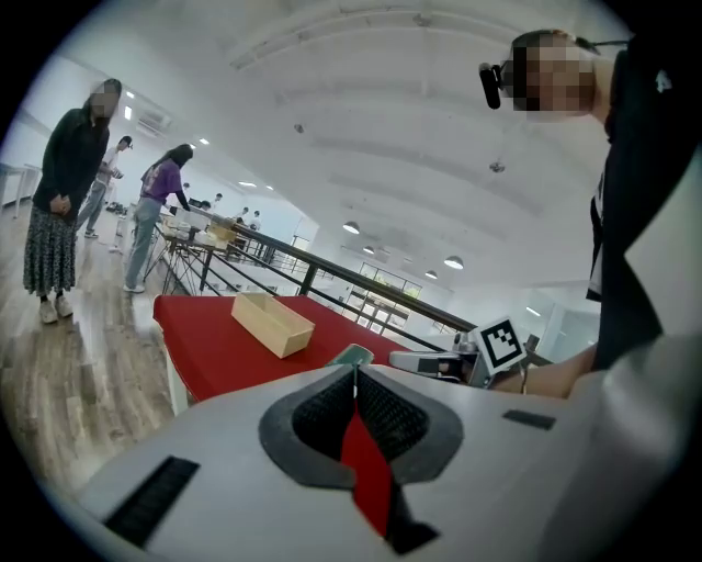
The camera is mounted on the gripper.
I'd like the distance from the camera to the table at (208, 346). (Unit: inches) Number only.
11.3
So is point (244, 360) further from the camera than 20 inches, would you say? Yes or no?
No.
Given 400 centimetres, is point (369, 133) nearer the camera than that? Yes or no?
Yes.
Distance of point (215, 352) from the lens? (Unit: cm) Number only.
28.3
